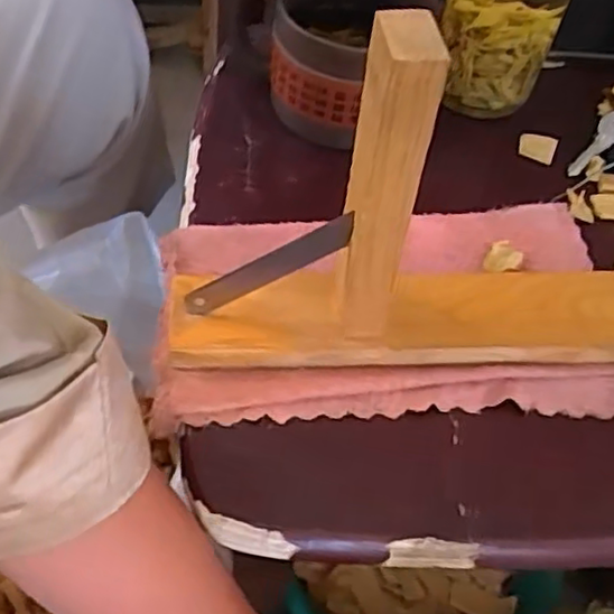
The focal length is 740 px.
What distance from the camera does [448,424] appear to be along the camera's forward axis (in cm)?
36.5

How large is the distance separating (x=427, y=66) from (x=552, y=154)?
0.877ft

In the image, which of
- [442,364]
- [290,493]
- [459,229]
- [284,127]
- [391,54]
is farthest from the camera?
[284,127]

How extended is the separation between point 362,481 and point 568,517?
0.306 feet

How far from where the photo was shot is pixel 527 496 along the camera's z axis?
0.35 m

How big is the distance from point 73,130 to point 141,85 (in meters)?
0.06

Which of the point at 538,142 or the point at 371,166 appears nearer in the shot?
the point at 371,166

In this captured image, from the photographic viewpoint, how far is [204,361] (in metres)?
0.36

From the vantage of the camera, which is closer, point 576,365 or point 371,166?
point 371,166

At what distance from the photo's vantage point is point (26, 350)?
0.26 meters

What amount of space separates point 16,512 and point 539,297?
0.879ft

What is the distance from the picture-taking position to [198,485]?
34.0cm

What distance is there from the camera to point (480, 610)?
0.69 m

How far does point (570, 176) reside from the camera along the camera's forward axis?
1.533 ft

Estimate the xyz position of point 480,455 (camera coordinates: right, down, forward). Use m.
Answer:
(0.081, 0.070, 0.361)

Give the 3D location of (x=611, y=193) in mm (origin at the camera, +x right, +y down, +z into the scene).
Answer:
(182, -69, 457)

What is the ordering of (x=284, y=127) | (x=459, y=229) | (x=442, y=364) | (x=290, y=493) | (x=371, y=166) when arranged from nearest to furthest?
(x=371, y=166)
(x=290, y=493)
(x=442, y=364)
(x=459, y=229)
(x=284, y=127)

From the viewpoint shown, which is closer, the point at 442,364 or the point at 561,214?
the point at 442,364

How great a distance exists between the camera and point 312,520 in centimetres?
33.3

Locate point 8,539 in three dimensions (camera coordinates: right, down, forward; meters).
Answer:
(-0.112, 0.087, 0.275)

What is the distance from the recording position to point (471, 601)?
0.69 meters

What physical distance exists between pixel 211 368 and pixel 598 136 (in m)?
0.29

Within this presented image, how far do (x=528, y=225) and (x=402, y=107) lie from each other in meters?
0.20
